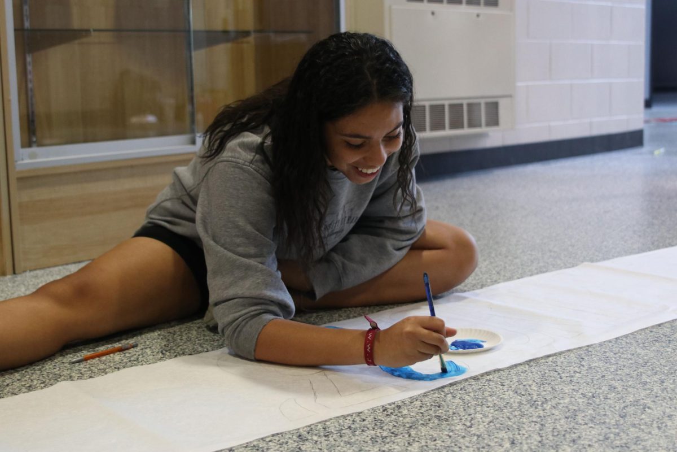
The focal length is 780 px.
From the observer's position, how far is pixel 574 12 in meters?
4.02

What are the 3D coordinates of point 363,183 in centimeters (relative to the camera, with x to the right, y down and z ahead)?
(4, -7, 127)

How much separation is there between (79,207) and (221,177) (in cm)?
98

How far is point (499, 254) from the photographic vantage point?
1953mm

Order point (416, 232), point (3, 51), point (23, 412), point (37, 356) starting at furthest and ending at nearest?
point (3, 51) > point (416, 232) > point (37, 356) > point (23, 412)

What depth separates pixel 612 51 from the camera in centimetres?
432

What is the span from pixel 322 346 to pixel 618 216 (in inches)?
63.3

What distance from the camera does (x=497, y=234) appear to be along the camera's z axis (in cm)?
222

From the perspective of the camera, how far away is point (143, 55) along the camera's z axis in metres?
2.28

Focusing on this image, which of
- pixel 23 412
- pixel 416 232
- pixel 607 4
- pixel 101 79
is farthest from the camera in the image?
pixel 607 4

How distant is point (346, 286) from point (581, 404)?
0.56 m

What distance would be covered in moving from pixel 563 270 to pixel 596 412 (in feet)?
2.60

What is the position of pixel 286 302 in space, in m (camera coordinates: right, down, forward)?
(-0.08, 0.11, 1.16)

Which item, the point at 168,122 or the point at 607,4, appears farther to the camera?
the point at 607,4

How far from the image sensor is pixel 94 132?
85.8 inches

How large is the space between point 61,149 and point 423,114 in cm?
167

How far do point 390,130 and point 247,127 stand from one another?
27 centimetres

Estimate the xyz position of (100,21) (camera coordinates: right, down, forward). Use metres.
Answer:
(-0.66, -0.57, 2.17)

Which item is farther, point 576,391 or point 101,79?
point 101,79

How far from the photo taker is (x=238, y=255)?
3.73 feet

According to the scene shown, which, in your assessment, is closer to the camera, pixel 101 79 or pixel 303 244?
pixel 303 244

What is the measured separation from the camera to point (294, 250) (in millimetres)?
1343

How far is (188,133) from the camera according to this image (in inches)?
92.2
